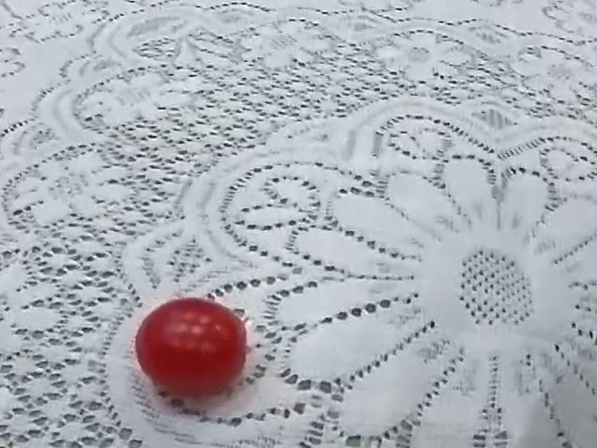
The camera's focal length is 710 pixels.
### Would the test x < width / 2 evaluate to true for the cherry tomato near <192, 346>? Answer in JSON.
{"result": "yes"}

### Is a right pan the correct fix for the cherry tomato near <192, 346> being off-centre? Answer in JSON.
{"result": "no"}

